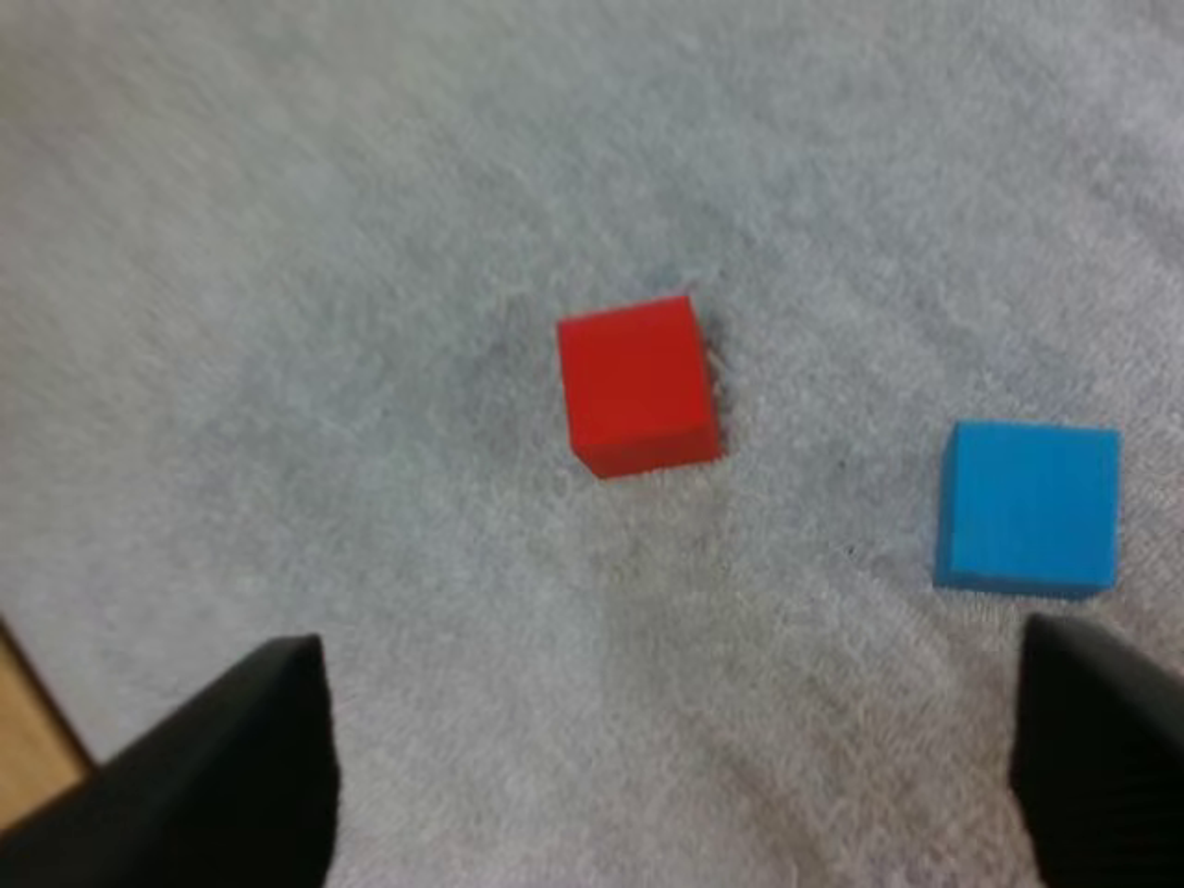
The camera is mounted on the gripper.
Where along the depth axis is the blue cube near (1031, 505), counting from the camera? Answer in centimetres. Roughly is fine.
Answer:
That's 27 cm.
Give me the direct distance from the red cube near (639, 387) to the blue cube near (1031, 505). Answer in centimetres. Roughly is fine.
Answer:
Straight line: 10 cm.
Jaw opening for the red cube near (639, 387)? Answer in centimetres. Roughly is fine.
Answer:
About 4 cm.
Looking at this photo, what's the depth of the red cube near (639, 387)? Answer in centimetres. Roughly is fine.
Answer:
I'd estimate 30 cm.
